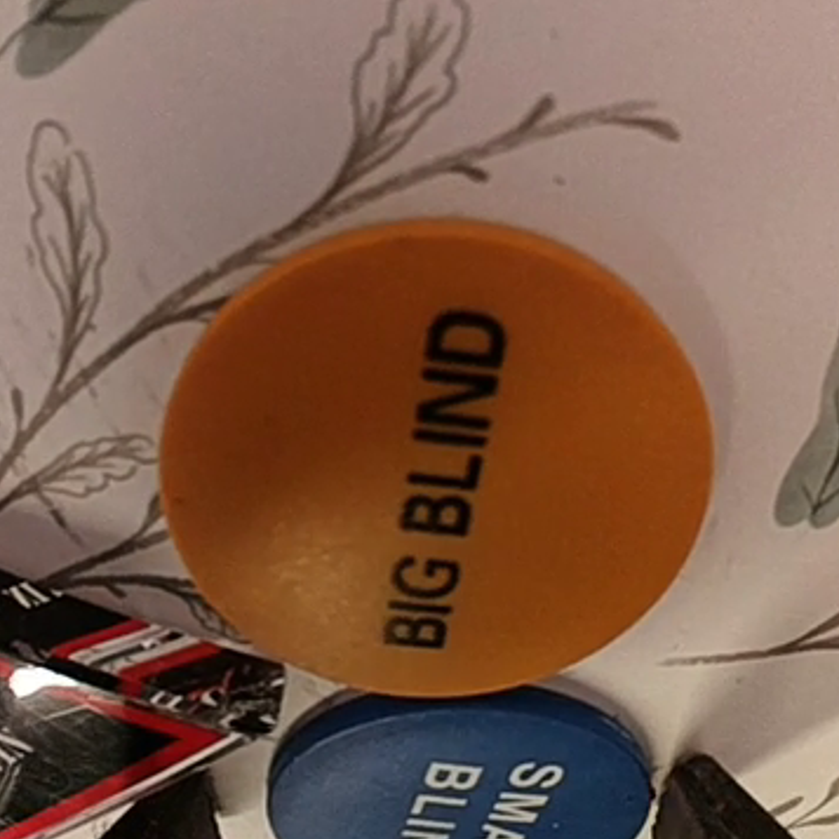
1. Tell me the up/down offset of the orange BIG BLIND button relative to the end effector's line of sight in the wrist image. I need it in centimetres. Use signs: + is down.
-5.7
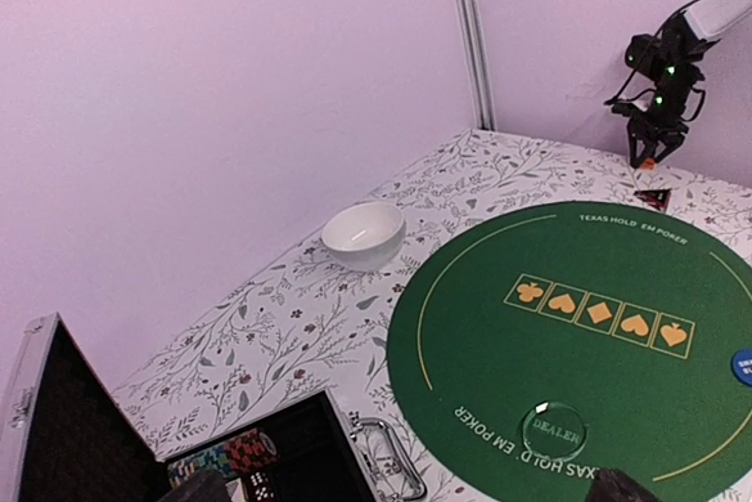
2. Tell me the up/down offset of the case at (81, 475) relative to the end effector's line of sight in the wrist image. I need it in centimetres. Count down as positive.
14.9
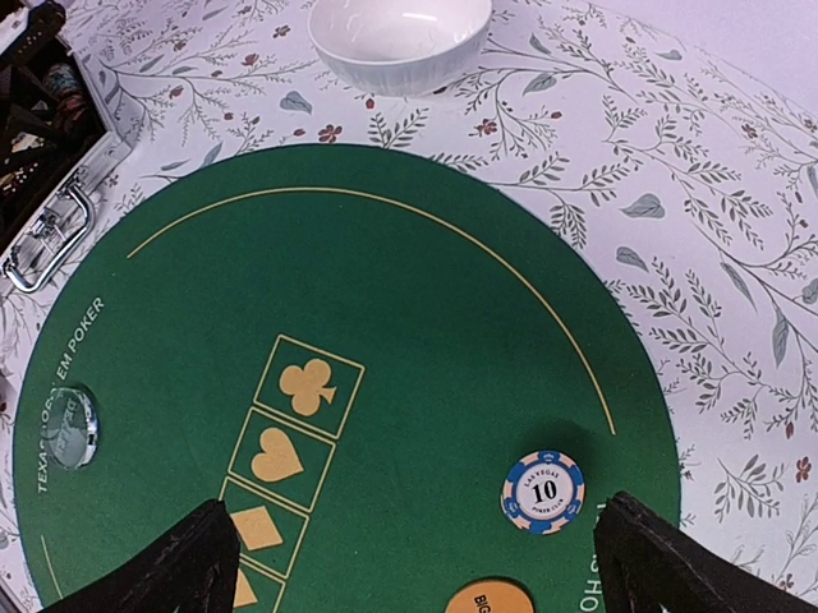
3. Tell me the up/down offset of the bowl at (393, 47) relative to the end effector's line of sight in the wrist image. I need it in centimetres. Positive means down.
-13.5
